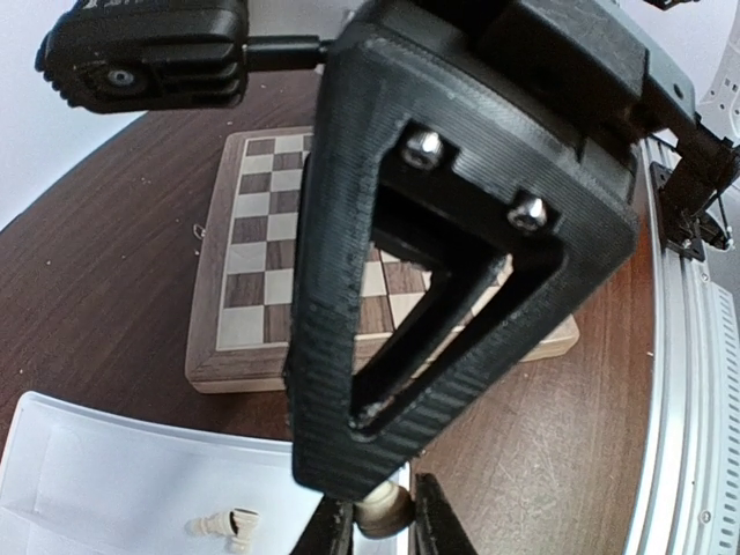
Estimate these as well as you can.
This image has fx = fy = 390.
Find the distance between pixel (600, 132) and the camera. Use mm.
Pixel (600, 132) lies at roughly 64 millimetres from the camera.

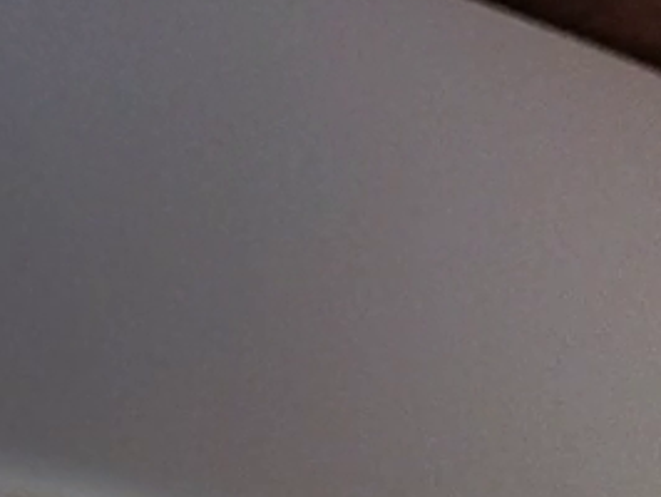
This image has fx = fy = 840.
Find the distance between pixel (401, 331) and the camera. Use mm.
Pixel (401, 331) lies at roughly 53 millimetres from the camera.

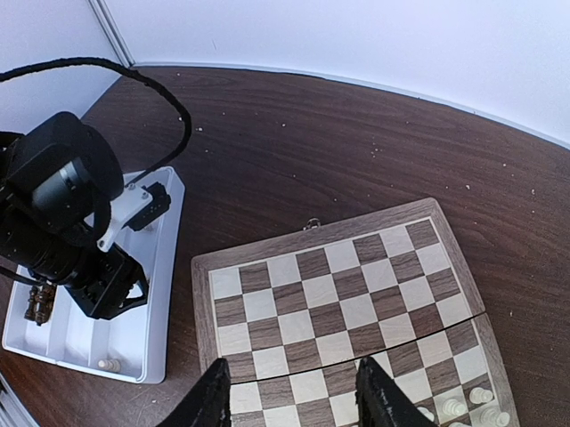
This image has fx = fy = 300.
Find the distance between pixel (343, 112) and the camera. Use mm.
Pixel (343, 112) lies at roughly 448 millimetres from the camera.

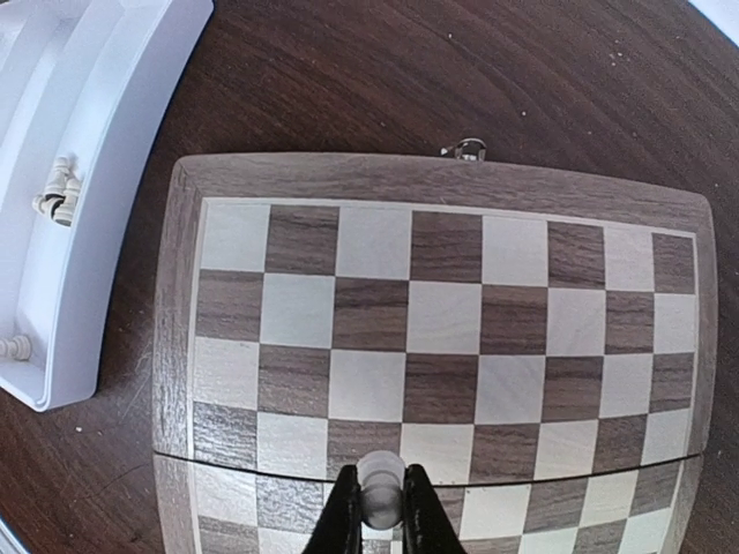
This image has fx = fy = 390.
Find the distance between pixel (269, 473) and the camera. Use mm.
Pixel (269, 473) lies at roughly 152 millimetres from the camera.

